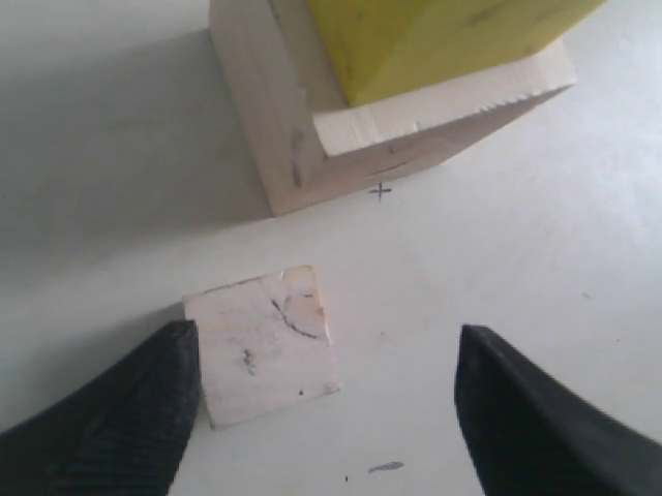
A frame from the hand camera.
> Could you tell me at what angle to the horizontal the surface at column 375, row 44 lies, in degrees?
89 deg
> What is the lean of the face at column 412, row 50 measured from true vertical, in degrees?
1 deg
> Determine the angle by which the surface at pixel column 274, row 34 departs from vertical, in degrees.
2 deg
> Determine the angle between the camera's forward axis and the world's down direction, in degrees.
17 deg
